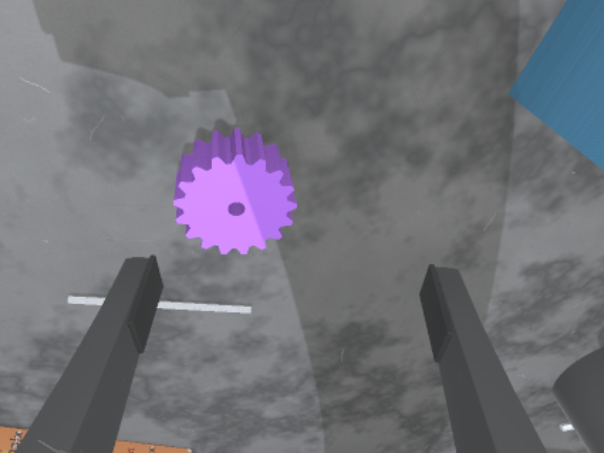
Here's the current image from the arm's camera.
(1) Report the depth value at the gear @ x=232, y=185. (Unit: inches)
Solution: Around 6.3 inches.
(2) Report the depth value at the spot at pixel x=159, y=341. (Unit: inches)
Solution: Around 9.2 inches.
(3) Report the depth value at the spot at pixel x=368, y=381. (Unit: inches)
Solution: Around 11.3 inches.
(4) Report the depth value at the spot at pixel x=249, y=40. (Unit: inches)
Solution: Around 5.9 inches.
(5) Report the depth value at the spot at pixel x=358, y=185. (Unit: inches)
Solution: Around 7.6 inches.
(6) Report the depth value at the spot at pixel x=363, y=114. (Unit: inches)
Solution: Around 6.8 inches.
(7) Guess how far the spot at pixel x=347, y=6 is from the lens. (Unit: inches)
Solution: Around 5.8 inches.
